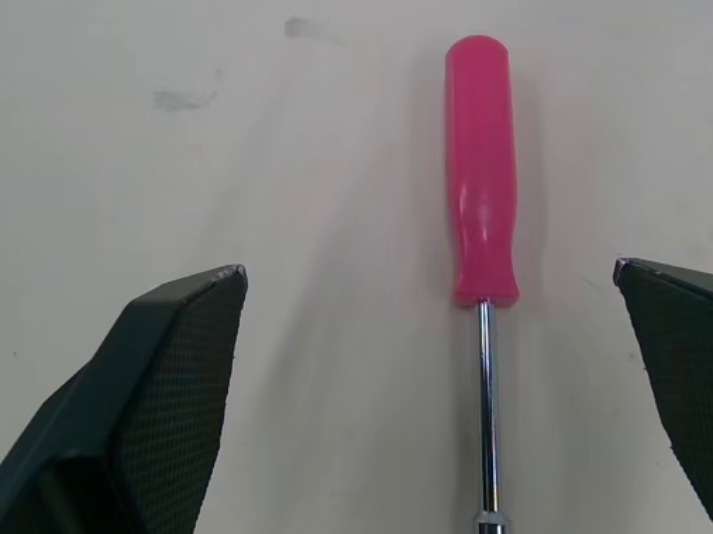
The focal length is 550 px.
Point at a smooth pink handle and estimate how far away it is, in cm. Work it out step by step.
Pixel: (479, 100)
Edges: (447, 173), (514, 169)
Size in pixels = sqrt((514 - 447)^2 + (173 - 169)^2) = 67 px
Physical size ≈ 1.9 cm
Distance = focal length * physical size / size in pixels = 550 * 1.9 / 67 = 15.6 cm
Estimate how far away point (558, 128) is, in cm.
17.0
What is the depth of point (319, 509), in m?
0.139
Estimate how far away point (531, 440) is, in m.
0.138
